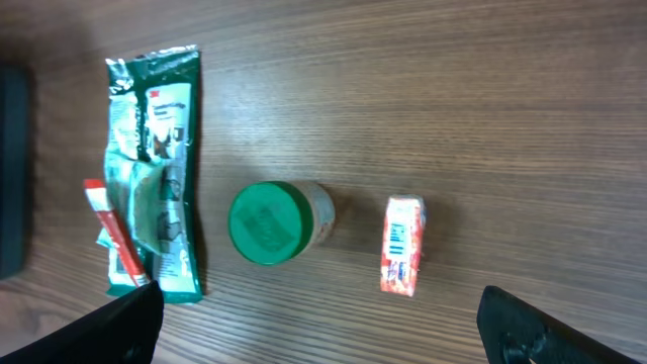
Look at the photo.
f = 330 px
How wide should I open the fingers to get around the round green lid at (270, 212)?
Options: 51.2 centimetres | 26.2 centimetres | 6.8 centimetres | 13.4 centimetres
Answer:
6.8 centimetres
what depth is the round green lid at (270, 212) at
Options: 54.6 centimetres | 25.1 centimetres
Answer:
25.1 centimetres
